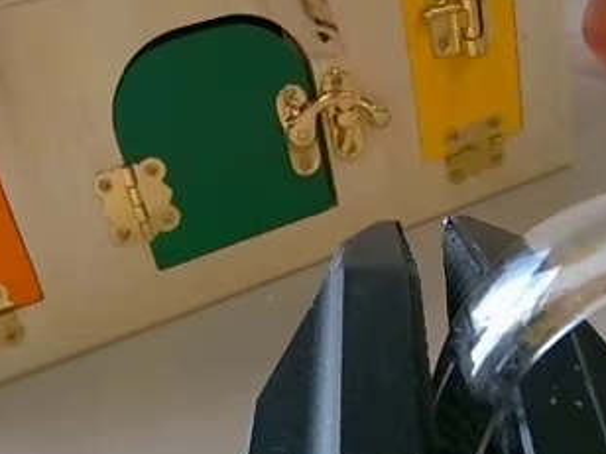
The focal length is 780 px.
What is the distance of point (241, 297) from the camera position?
28.3cm

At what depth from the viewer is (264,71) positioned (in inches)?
10.17

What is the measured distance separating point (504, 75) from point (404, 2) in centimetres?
5.4

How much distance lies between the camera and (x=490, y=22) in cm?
28.5

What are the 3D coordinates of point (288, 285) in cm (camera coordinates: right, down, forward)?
(-0.5, 2.1, 28.6)

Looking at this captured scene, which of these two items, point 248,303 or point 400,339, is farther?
point 248,303

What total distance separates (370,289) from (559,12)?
0.835 feet

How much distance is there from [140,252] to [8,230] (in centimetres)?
4.2

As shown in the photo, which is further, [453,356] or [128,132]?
[128,132]

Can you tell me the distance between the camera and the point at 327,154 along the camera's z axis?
279 millimetres

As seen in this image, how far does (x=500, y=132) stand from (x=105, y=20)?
15.7cm

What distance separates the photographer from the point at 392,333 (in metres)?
0.071

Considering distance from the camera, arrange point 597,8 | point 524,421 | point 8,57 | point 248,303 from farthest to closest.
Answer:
point 597,8
point 248,303
point 8,57
point 524,421

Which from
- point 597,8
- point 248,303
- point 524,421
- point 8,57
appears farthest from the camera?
point 597,8

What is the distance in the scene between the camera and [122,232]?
0.260 meters

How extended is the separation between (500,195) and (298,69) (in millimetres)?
105

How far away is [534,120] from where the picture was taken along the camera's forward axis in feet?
1.017

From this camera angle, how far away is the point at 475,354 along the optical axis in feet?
0.234

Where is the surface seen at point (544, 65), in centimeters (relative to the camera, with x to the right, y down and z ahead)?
(9.5, -6.4, 30.2)

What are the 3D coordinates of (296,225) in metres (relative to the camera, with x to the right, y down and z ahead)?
(-0.002, -0.001, 0.284)

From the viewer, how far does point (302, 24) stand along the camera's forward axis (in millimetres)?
258

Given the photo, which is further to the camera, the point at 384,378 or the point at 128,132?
the point at 128,132

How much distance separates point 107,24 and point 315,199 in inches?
3.73
